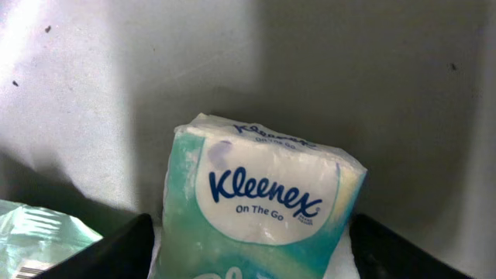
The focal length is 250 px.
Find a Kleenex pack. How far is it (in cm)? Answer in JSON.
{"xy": [262, 186], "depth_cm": 6.7}
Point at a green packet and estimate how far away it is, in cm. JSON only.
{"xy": [43, 235], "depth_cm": 8.7}
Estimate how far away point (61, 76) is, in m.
0.094
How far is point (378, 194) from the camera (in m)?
0.095
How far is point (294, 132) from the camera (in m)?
0.092
